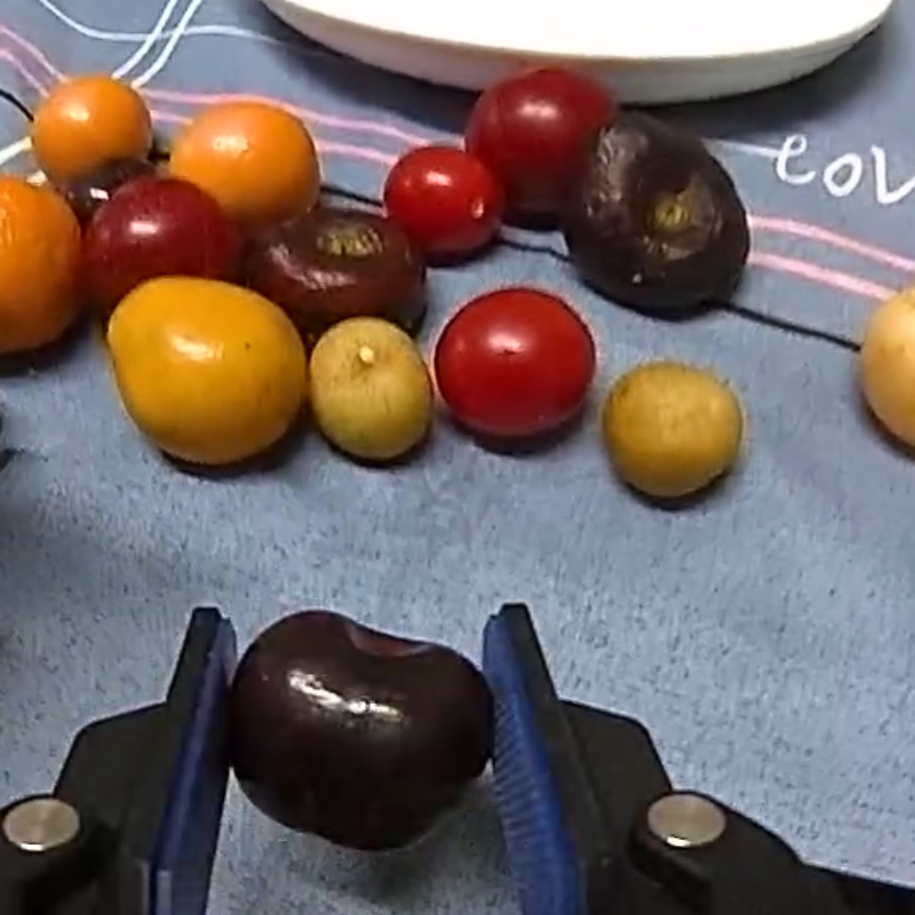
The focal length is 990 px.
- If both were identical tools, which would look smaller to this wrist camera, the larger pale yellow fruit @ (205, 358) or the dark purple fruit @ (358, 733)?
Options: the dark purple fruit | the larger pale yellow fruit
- the larger pale yellow fruit
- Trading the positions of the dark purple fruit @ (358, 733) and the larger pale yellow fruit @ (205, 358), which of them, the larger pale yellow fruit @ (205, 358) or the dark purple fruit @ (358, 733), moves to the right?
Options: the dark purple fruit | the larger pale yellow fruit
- the larger pale yellow fruit
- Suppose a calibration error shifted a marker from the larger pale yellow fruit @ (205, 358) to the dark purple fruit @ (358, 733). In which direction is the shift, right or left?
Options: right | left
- right
